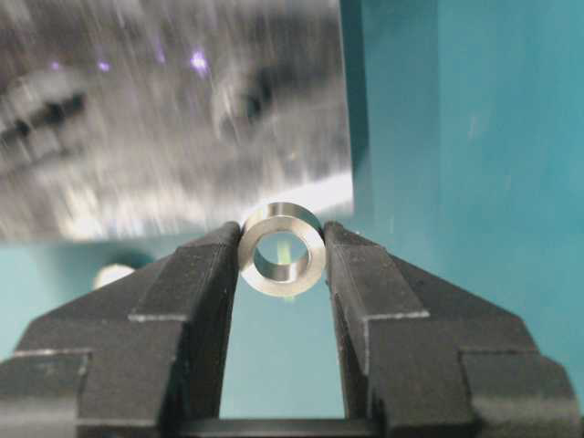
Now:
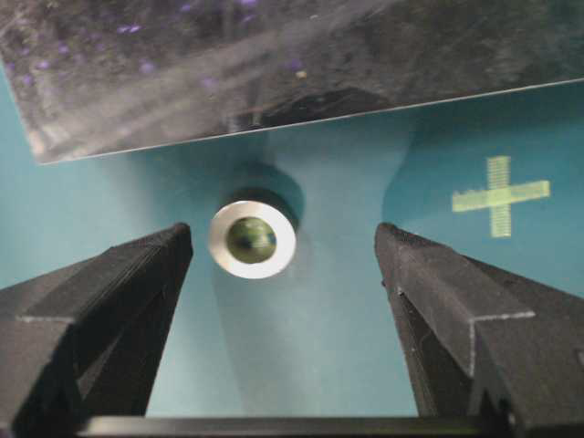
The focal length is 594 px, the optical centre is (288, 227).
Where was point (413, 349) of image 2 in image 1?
on the gripper
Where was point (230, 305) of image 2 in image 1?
hidden
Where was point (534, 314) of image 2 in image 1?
on the gripper
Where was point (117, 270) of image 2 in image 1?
on the gripper
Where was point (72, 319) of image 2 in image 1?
on the gripper
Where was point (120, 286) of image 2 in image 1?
on the gripper
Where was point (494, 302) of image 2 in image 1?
on the gripper
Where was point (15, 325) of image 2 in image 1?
on the gripper
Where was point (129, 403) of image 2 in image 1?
on the gripper
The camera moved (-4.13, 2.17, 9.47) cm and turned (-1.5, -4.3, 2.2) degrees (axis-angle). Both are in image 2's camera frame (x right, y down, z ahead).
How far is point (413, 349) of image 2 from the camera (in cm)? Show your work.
In image 1: it moves with the camera, so can't triangulate
Estimated depth ~ 13.0 cm
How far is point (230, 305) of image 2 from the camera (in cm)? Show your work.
In image 1: hidden, so can't triangulate
Estimated depth ~ 19.1 cm
